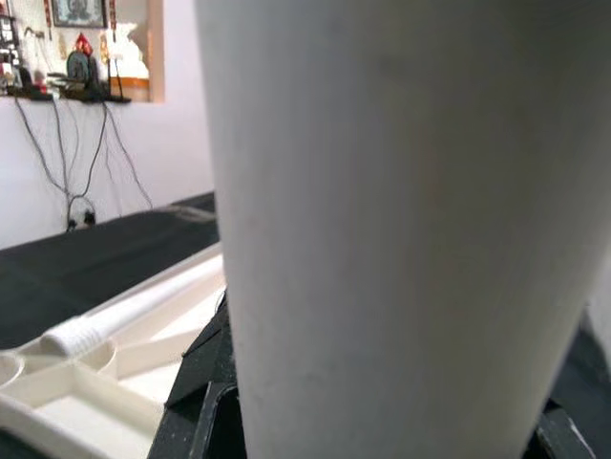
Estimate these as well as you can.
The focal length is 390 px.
camera-to-spot at (227, 403) distance: 6.6 cm
viewer distance to the spot at (269, 296): 5.1 cm
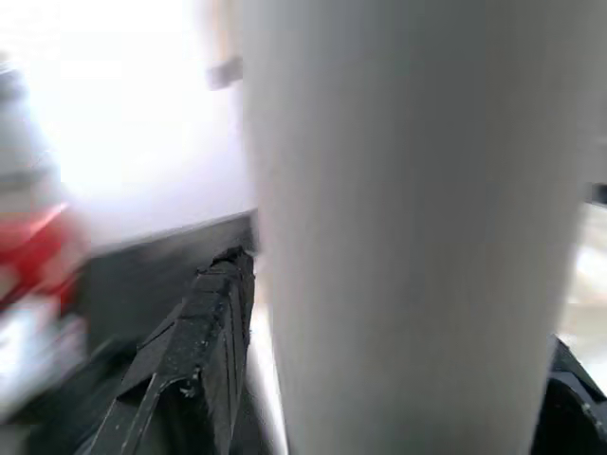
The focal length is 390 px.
camera-to-spot at (137, 371) distance: 6.3 cm
viewer distance to the spot at (229, 298): 7.6 cm
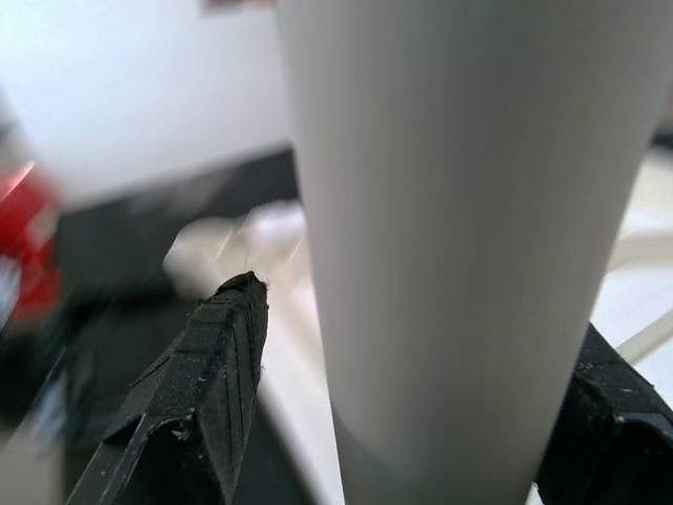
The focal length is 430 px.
camera-to-spot at (348, 458) distance: 6.8 cm
viewer distance to the spot at (546, 148): 4.0 cm
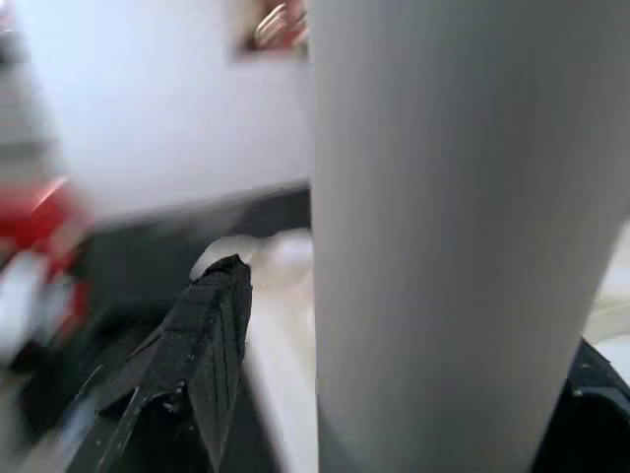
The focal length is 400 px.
camera-to-spot at (217, 395) distance: 7.0 cm
viewer distance to the spot at (203, 318): 7.2 cm
